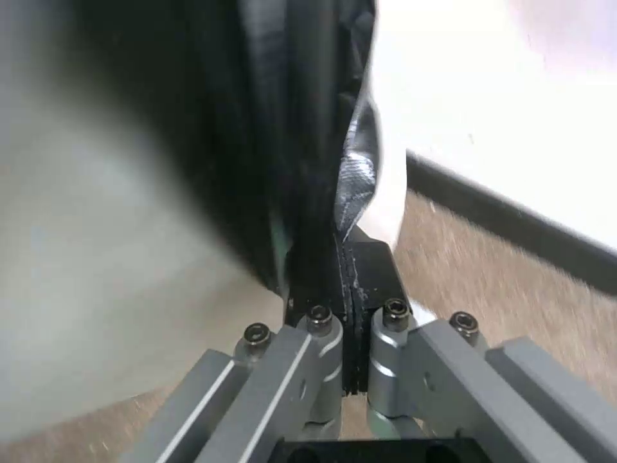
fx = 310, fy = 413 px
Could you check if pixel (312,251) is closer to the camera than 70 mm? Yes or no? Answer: no
